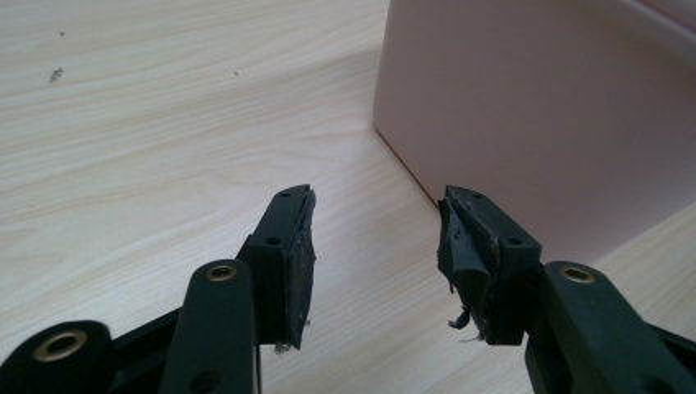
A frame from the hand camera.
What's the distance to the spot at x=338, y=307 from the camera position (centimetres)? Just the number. 16.6
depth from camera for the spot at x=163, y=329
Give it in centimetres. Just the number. 6.8
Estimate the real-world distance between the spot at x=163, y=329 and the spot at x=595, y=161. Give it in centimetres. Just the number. 13.4
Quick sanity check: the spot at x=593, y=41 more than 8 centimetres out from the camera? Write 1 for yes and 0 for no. 1
